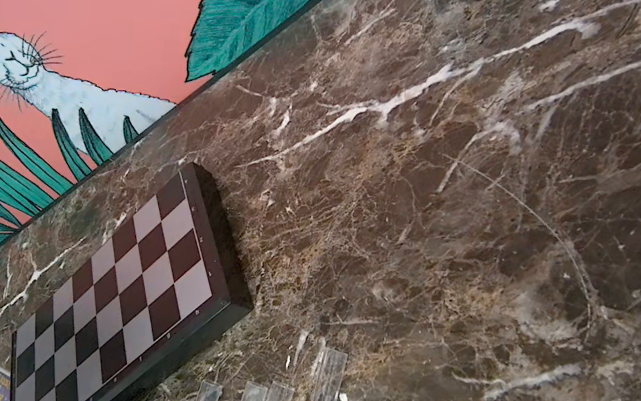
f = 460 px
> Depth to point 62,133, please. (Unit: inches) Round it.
22 inches
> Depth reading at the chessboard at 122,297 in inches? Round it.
15 inches
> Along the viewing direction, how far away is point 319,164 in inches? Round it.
14 inches
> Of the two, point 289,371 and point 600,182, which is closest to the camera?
Point 600,182
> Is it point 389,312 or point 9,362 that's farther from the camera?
Point 9,362
